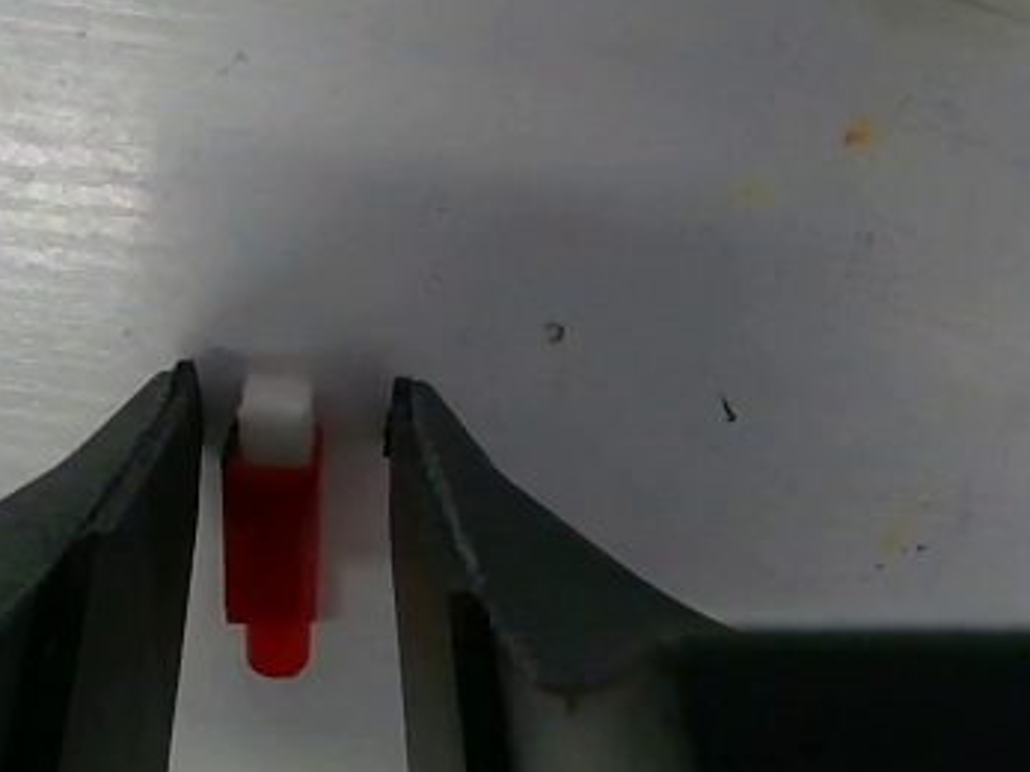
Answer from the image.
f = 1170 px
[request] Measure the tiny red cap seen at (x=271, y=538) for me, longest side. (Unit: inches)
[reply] approx. 1.6 in
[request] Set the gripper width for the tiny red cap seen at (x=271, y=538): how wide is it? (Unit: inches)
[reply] approx. 0.5 in
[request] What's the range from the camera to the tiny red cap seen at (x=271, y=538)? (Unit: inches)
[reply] approx. 5.8 in
